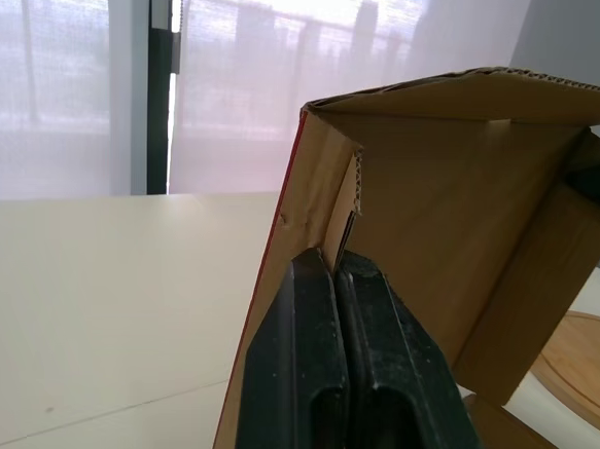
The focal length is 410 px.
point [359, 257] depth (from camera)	0.089 metres
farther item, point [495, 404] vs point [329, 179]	point [495, 404]
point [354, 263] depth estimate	0.085 metres
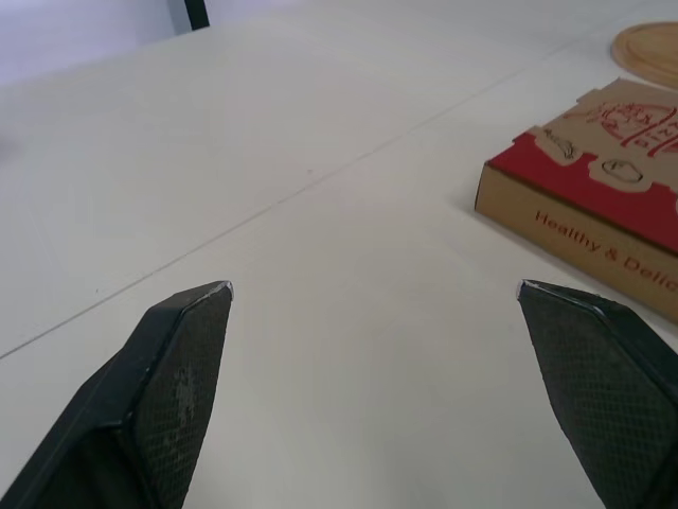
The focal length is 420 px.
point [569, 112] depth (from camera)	0.310 metres
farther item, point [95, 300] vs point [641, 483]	point [95, 300]
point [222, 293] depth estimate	0.092 metres
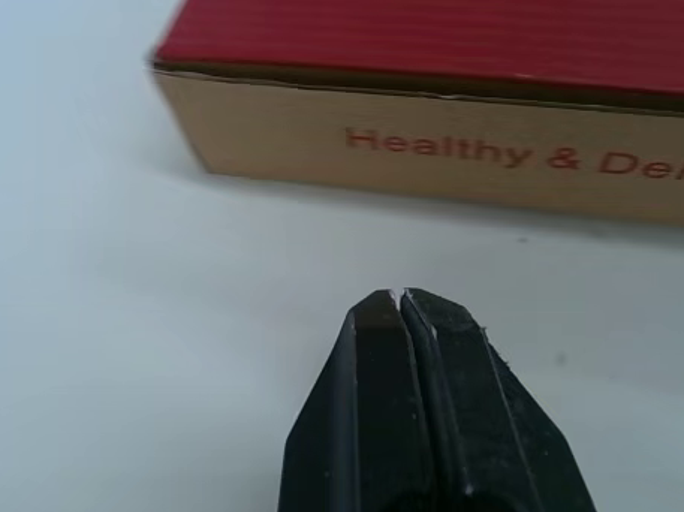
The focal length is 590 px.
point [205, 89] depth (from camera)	0.125 metres
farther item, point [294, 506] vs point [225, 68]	point [225, 68]
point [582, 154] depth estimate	0.116 metres
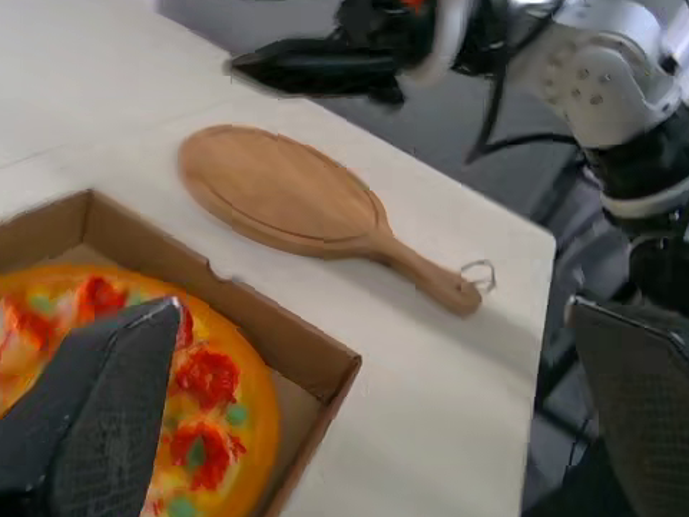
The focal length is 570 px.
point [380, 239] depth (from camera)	0.473 metres
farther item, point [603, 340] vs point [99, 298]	point [99, 298]
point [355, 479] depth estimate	0.273 metres
